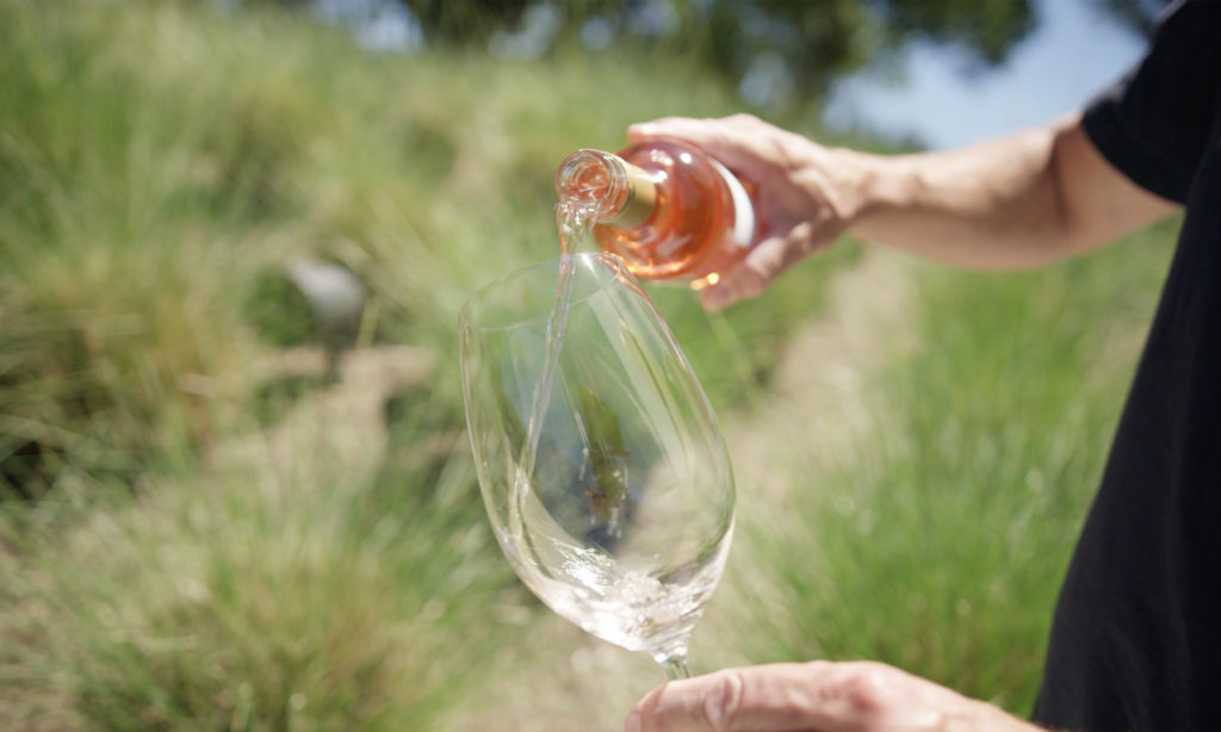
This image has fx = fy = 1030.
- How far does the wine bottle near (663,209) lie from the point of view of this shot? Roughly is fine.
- About 42 centimetres.
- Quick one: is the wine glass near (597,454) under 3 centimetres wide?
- No
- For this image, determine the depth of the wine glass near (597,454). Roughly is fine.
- About 33 centimetres.
